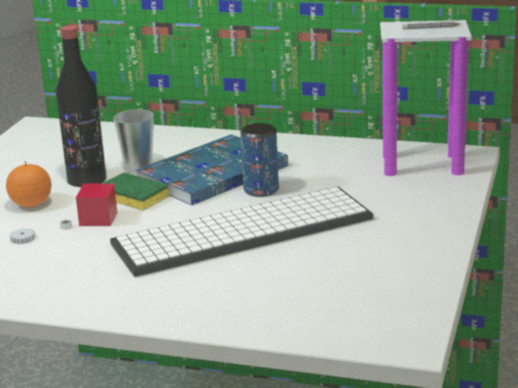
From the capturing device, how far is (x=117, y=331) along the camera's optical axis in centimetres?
163.2

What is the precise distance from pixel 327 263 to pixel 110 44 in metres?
0.936

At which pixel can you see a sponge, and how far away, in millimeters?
(137, 191), 2027 millimeters

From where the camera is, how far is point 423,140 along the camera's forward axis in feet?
7.776

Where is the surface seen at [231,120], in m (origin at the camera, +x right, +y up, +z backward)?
(-0.060, 0.163, -2.481)

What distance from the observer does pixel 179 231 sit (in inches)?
74.22

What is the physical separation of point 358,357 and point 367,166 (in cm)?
66.6

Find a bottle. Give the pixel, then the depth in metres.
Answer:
(79, 116), 2.056 metres

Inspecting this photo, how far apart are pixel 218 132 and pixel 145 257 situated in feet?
1.949

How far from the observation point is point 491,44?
2.244 meters

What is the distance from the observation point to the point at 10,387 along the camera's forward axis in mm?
2764

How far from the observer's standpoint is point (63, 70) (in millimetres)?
2044

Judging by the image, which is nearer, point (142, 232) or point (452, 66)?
point (142, 232)

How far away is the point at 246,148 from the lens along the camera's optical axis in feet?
6.576

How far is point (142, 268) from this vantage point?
5.840ft

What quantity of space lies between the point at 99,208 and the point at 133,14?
0.651m

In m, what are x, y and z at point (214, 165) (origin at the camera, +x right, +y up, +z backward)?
(-0.084, 0.055, -2.122)

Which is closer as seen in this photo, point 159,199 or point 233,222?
point 233,222

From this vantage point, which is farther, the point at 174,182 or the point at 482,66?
the point at 482,66
